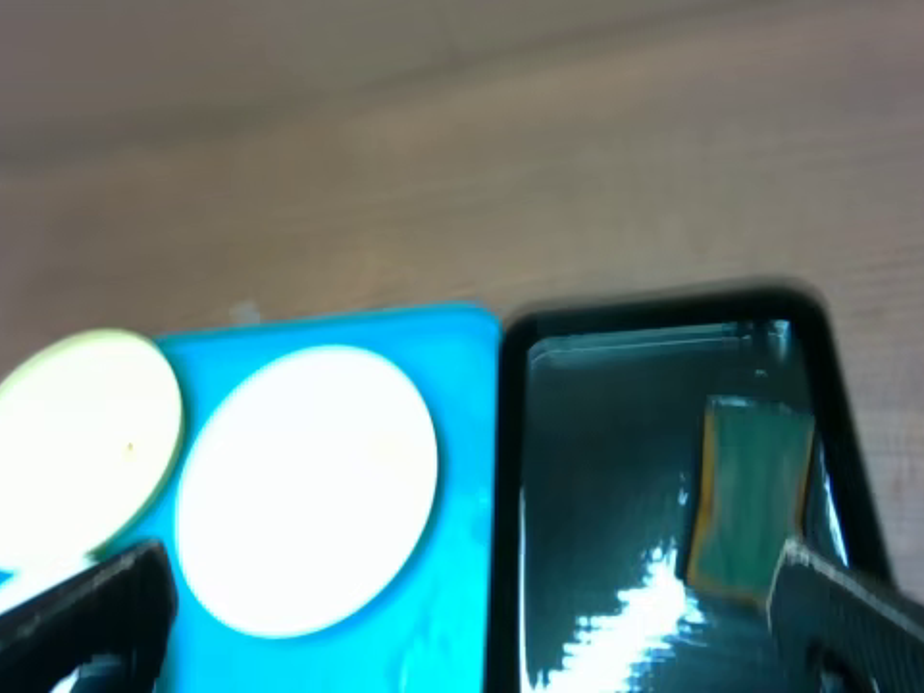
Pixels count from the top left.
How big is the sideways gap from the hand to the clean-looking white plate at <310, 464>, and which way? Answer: Something like 10.8 centimeters to the left.
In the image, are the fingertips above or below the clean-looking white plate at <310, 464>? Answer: In the image, the fingertips are below the clean-looking white plate at <310, 464>.
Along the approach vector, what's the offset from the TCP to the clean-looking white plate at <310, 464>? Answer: 27.4 centimeters or so.
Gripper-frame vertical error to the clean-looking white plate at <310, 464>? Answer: The gripper should go 17.6 centimeters down.
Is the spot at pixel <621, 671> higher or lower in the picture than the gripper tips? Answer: The spot at pixel <621, 671> is lower in the picture.
